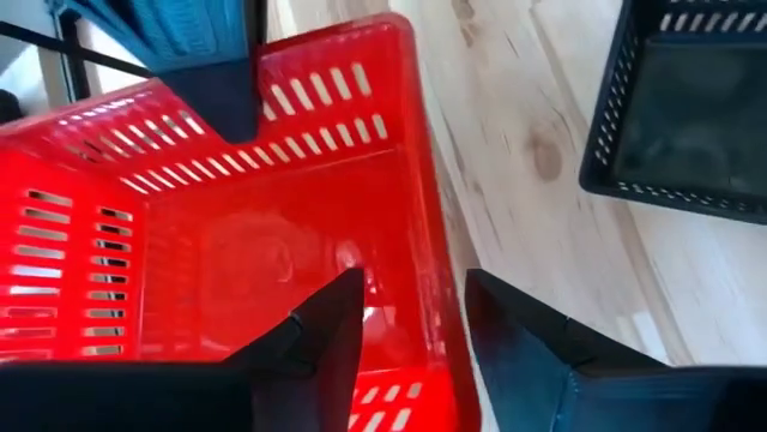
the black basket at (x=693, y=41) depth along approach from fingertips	14.5 cm
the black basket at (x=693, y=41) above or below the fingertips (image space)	above
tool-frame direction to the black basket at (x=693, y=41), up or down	up
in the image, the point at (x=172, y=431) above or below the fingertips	below
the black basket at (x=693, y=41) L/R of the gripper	right
